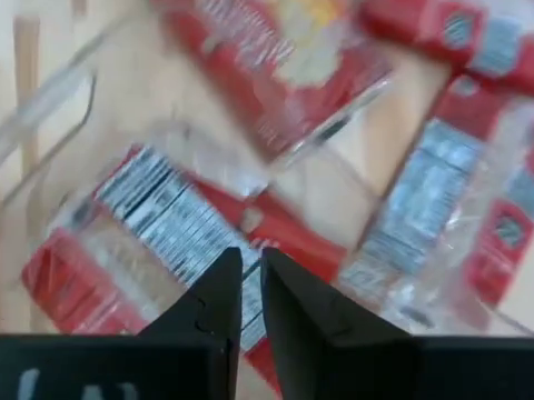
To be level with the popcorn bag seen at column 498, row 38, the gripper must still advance 173 millimetres.
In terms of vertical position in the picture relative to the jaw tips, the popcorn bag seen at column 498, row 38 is further up.
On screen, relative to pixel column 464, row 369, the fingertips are higher.
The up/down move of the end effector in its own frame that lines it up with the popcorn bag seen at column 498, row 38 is 75 millimetres up.
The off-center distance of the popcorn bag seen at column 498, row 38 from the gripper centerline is 182 millimetres to the right.
